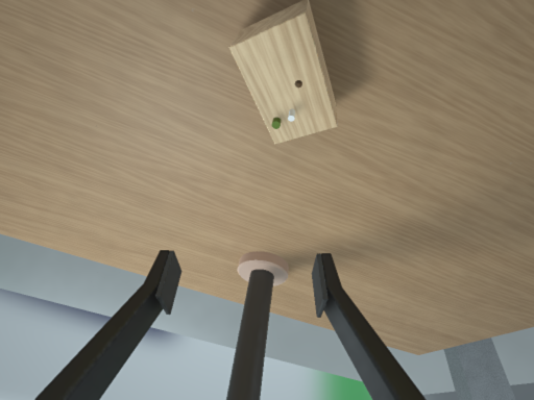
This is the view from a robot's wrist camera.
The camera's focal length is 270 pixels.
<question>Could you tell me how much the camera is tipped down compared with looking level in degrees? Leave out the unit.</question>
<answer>43</answer>
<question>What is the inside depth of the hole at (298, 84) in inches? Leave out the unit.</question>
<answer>0.3</answer>
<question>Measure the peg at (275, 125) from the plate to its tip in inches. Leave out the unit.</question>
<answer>0.3</answer>
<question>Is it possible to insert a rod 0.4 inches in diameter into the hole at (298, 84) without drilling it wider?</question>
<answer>No</answer>
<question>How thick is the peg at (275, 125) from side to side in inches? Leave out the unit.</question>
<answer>0.3</answer>
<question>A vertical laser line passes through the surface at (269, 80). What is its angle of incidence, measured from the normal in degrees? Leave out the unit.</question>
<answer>0</answer>
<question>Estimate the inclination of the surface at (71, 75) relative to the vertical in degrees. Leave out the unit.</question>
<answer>90</answer>
